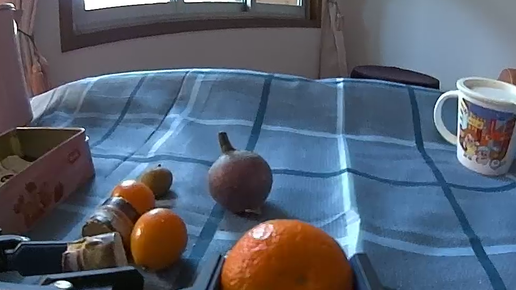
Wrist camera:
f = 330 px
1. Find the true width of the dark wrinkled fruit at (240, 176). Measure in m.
0.047m
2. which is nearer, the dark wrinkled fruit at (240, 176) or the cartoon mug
the dark wrinkled fruit
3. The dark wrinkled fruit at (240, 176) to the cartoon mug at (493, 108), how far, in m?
0.264m
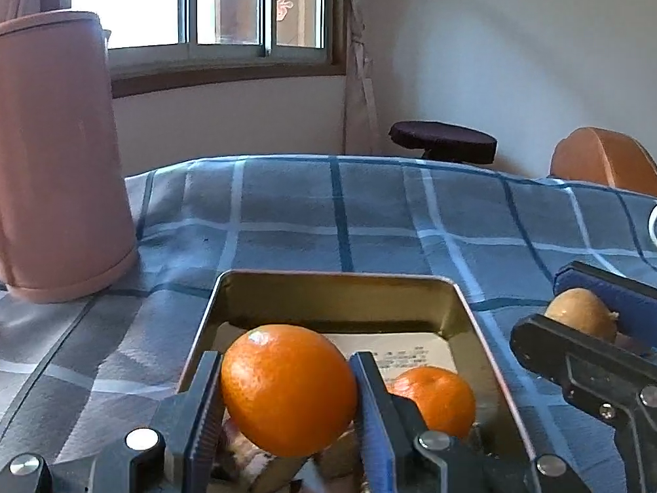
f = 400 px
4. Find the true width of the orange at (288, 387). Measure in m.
0.033m
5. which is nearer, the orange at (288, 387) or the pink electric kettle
the orange
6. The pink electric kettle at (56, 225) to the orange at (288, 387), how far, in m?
0.259m
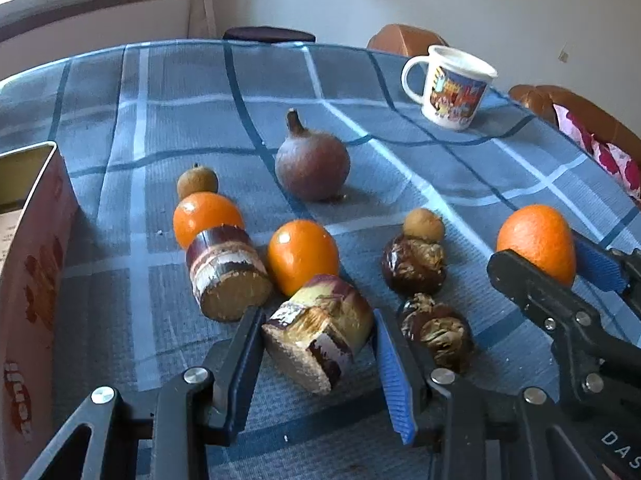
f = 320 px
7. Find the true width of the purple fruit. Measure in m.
0.046m
